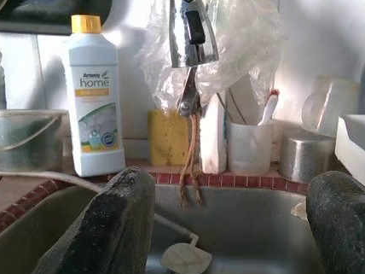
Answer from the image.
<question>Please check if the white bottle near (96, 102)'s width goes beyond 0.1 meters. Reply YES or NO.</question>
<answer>NO.</answer>
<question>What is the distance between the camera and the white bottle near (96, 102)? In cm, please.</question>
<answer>It's about 49.6 centimeters away.</answer>
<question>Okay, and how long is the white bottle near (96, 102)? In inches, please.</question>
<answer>9.0 inches end to end.</answer>
